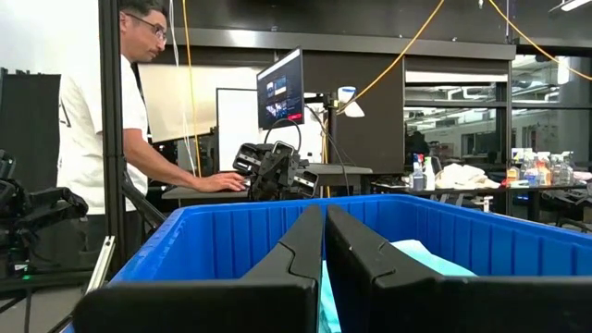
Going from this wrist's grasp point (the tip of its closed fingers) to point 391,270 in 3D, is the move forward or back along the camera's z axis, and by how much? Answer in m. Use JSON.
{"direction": "back", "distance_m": 0.050}

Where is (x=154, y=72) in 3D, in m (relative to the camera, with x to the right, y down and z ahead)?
(-1.453, -0.972, 3.043)

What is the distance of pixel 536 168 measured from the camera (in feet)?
8.346

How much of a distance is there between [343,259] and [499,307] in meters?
0.043

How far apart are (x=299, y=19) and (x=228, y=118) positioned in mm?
1266

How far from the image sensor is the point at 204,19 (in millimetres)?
3004

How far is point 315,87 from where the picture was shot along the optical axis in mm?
3062

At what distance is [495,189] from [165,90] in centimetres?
322.3

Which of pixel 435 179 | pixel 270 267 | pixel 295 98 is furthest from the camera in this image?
pixel 435 179

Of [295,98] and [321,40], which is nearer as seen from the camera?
[295,98]

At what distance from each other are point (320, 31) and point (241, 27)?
0.808m

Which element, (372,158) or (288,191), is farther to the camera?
(372,158)

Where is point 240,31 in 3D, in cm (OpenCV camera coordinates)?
(-56.1, -137.7, 302.5)

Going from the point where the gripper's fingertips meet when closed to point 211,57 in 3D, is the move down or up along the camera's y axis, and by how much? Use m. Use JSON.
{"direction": "up", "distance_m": 1.152}

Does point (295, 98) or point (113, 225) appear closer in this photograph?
point (113, 225)

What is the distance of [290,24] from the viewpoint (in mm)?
3075

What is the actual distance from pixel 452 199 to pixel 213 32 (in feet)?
9.060

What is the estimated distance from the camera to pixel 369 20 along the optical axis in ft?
10.296

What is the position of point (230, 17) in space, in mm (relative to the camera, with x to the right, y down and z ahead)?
(-665, -1529, 3025)

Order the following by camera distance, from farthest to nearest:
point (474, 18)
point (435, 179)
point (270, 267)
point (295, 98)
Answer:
point (474, 18), point (435, 179), point (295, 98), point (270, 267)

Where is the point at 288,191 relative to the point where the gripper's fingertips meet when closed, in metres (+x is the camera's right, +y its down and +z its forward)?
(-0.028, 0.030, 0.521)

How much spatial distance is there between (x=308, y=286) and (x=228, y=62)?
3330 millimetres

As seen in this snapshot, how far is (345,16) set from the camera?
3.117 meters

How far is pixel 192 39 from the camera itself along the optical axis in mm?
2986

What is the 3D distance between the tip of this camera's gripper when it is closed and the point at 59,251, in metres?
0.927

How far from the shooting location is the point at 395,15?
10.365 feet

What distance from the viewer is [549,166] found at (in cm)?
257.6
